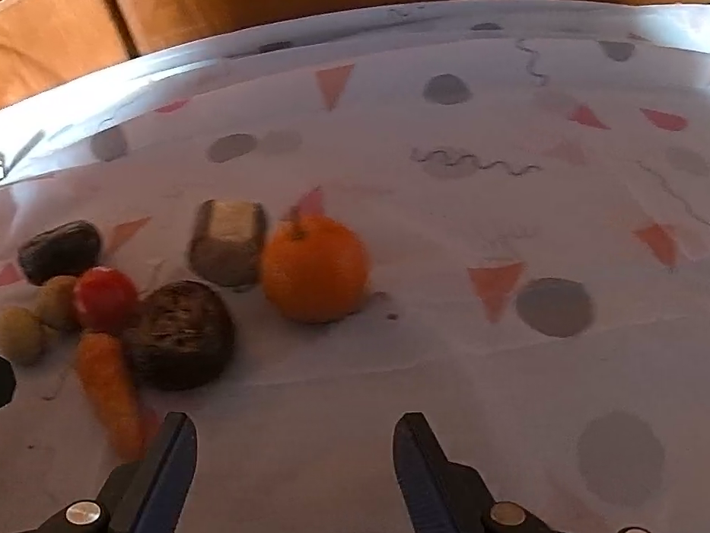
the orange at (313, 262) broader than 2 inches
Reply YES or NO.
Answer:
NO.
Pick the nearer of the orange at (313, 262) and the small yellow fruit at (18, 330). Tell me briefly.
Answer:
The orange, I think.
